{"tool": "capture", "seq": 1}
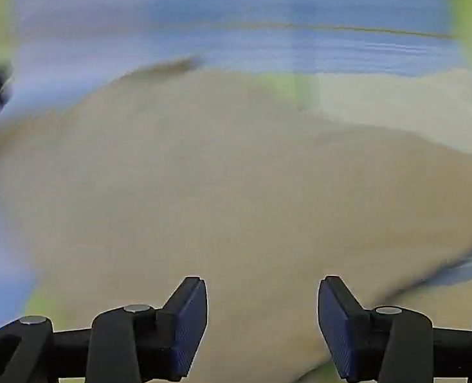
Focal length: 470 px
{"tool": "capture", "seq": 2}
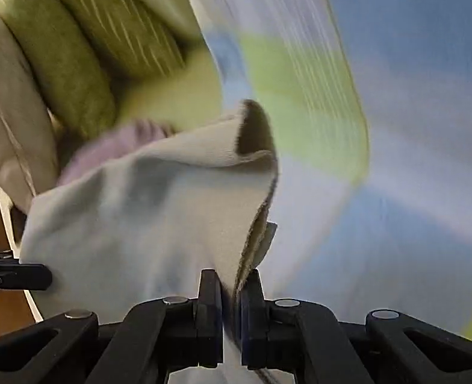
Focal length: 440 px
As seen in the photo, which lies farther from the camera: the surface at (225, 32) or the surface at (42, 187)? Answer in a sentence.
The surface at (42, 187) lies farther out.

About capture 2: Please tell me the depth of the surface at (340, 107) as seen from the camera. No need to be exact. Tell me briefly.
About 430 millimeters from the camera.

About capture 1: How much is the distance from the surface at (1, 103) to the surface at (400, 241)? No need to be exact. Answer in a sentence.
It's about 332 millimeters.

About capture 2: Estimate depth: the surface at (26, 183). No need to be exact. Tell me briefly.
Close to 795 millimeters.

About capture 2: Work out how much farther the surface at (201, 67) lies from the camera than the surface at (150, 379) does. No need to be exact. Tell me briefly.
by 718 millimeters

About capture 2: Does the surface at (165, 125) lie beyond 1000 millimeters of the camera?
No.

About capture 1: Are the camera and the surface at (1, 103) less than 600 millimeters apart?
Yes.

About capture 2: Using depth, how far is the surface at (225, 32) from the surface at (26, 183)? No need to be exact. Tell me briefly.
Best guess: 513 millimeters.

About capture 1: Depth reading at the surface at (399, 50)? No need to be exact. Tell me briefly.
480 millimeters from the camera.

